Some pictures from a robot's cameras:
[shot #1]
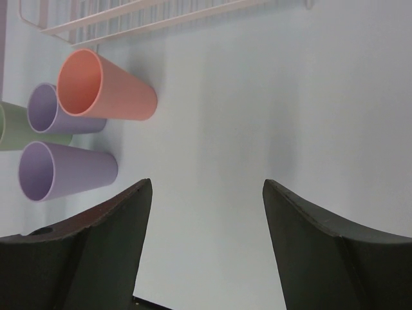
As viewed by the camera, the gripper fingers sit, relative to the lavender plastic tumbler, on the right.
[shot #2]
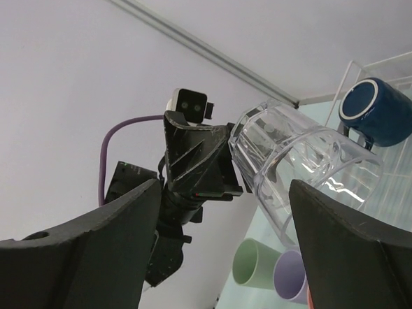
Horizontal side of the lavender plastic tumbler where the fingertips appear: left
